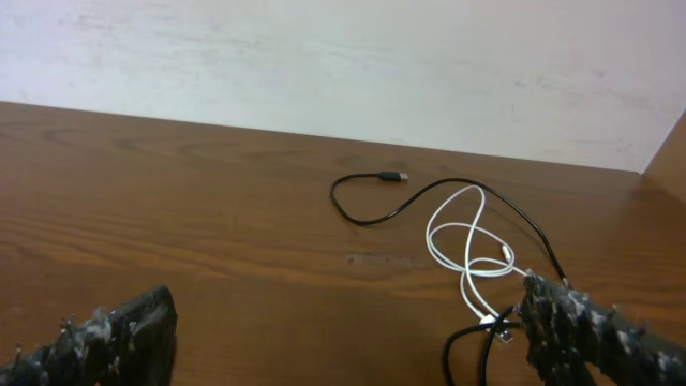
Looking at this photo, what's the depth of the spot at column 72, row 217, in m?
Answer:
0.360 metres
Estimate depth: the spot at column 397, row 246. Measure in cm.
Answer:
37.9 centimetres
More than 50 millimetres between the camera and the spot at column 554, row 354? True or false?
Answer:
True
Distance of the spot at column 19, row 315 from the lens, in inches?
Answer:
10.3 inches
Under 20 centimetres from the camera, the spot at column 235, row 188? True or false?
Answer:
False
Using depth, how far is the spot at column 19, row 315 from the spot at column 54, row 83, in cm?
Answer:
47.3 centimetres
